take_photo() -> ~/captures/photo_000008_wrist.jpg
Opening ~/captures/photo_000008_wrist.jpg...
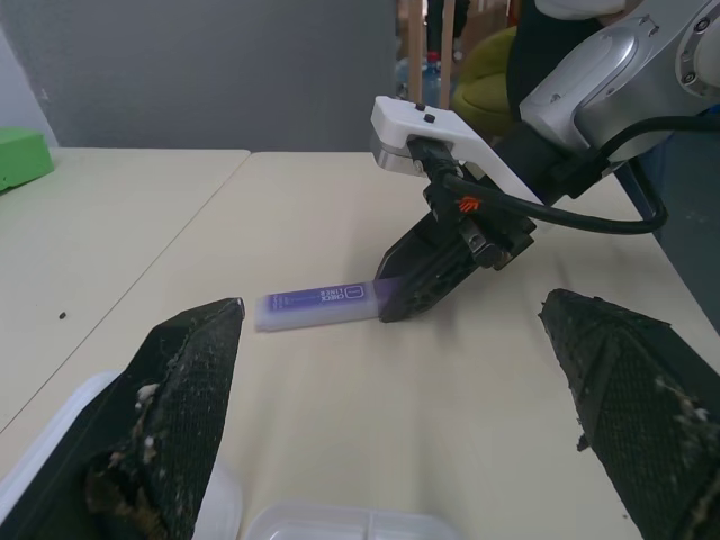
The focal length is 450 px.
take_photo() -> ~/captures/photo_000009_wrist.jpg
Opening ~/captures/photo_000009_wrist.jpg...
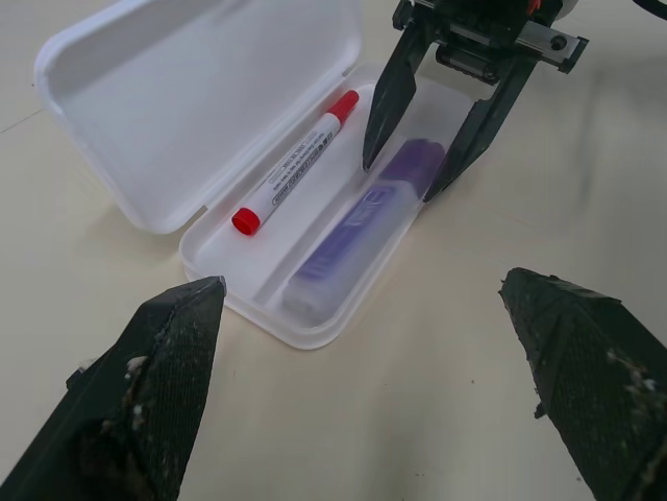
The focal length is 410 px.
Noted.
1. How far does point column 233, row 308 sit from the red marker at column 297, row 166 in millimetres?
89 mm
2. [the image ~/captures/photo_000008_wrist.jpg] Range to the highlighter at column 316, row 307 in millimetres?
287 mm
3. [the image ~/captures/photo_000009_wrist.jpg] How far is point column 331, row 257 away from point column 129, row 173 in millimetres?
96 mm
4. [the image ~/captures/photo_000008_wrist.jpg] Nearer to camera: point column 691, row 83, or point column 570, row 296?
point column 570, row 296
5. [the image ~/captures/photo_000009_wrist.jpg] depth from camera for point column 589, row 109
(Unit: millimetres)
289 mm
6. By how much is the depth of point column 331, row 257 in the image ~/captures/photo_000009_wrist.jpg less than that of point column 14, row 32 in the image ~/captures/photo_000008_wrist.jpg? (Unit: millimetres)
500 mm
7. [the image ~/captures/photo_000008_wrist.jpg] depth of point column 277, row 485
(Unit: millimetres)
202 mm
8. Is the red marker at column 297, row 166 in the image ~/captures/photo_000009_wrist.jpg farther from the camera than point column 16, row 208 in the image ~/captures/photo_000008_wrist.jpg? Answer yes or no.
no
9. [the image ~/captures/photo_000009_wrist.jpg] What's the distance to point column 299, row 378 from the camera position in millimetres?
183 mm
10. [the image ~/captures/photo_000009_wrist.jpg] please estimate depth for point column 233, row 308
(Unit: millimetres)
200 mm
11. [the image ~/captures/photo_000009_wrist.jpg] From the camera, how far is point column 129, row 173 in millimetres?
176 mm
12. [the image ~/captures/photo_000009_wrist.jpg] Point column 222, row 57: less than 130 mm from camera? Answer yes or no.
no
